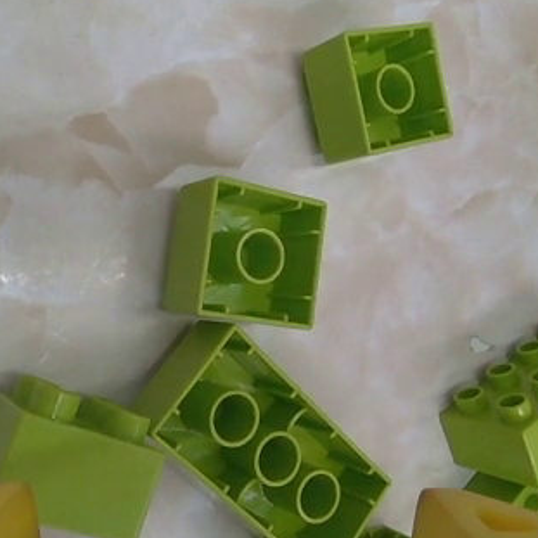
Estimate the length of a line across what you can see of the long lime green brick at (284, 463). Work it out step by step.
Physical size ≈ 6.6 cm
Endpoints: (167, 359), (361, 531)
Apparent size = sqrt((361 - 167)^2 + (531 - 359)^2) = 259 px
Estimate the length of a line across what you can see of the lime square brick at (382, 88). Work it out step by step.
Physical size ≈ 3.7 cm
Endpoints: (310, 103), (442, 76)
Apparent size = sqrt((442 - 310)^2 + (103 - 76)^2) = 135 px
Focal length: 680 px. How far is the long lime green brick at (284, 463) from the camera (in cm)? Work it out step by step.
Distance from the camera = focal length * physical size / apparent size = 680 * 6.6 / 259 = 17.3 cm
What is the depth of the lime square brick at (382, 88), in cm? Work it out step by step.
Distance from the camera = focal length * physical size / apparent size = 680 * 3.7 / 135 = 18.6 cm
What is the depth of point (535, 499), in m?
0.207
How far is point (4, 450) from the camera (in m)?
0.126
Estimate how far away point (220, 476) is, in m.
0.165
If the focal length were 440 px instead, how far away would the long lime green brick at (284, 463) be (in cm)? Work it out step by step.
Distance from the camera = focal length * physical size / apparent size = 440 * 6.6 / 259 = 11.2 cm
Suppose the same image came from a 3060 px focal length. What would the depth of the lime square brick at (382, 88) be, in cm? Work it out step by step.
Distance from the camera = focal length * physical size / apparent size = 3060 * 3.7 / 135 = 83.9 cm
